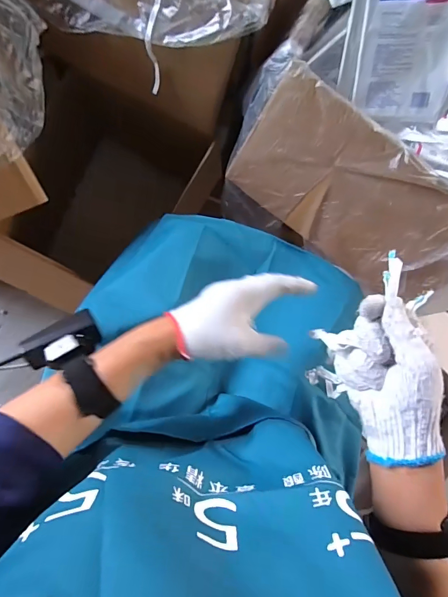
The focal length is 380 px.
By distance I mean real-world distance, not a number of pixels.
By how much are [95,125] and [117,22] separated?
312mm

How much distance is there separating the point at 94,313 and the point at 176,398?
0.15 meters

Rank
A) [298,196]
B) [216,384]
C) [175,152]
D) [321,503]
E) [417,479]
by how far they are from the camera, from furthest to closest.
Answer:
[175,152] → [298,196] → [216,384] → [417,479] → [321,503]

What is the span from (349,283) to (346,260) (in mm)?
79

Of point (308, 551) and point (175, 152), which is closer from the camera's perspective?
point (308, 551)

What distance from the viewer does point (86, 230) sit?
97.9cm

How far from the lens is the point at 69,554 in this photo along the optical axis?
200 mm

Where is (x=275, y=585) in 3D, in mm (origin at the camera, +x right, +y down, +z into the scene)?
(31, 171, 219)

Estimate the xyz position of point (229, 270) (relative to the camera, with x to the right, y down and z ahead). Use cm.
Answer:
(0.8, -4.1, 55.5)

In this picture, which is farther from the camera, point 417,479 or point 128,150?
point 128,150

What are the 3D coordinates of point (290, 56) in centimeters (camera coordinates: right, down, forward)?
(8.9, -32.6, 52.2)

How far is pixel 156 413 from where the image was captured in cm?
46.3

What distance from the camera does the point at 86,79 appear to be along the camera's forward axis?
78.0cm

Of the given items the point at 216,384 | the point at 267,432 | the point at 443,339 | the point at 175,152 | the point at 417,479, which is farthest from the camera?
the point at 175,152

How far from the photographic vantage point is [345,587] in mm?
217

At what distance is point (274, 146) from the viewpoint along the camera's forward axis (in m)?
0.58

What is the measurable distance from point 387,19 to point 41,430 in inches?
24.38

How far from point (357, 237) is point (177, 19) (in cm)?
40.8

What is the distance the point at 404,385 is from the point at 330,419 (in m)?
0.20

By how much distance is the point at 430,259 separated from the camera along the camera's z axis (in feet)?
1.90

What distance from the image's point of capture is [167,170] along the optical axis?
0.98m

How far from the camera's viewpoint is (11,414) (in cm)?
30.6

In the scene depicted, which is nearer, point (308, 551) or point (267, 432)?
point (308, 551)
